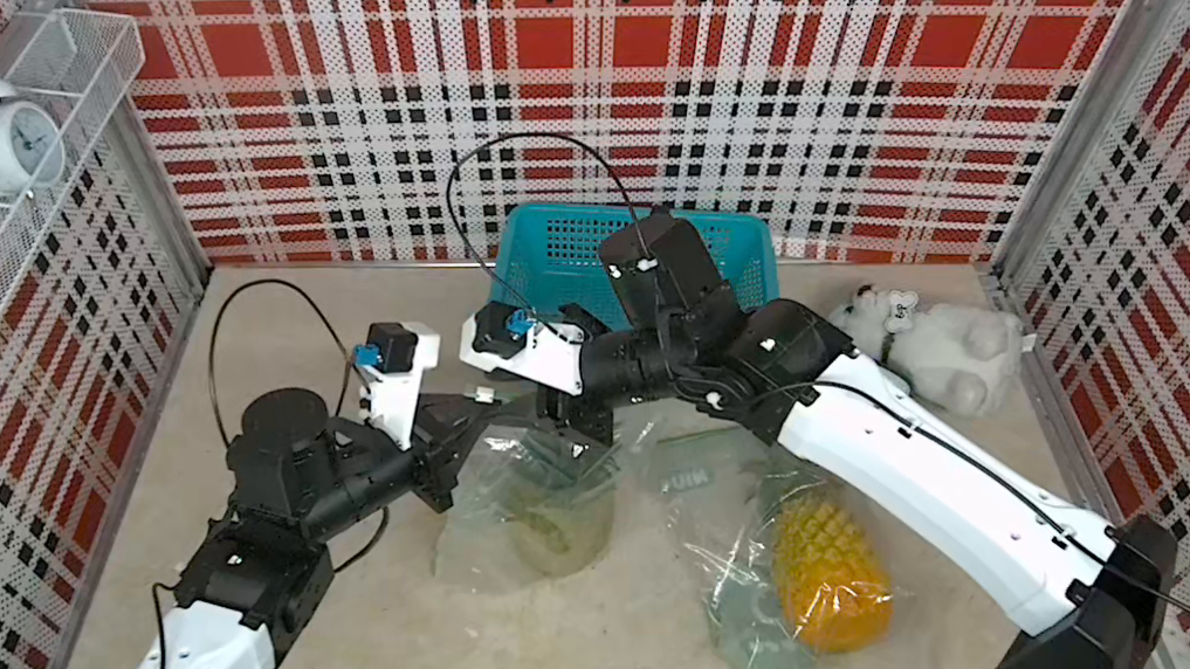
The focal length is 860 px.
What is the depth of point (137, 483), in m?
1.023
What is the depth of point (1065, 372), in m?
1.156
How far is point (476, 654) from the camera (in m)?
0.887
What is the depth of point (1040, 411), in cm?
110.2
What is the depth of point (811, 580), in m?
0.833
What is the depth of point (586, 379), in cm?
62.6
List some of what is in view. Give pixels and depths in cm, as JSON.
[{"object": "orange-yellow pineapple", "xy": [836, 573], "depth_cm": 82.6}]
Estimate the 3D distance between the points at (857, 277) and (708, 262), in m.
0.775
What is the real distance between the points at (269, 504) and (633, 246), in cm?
29.5
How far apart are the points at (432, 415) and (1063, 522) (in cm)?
42.8
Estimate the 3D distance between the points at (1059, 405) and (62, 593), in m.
1.250
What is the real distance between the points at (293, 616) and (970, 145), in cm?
101.1
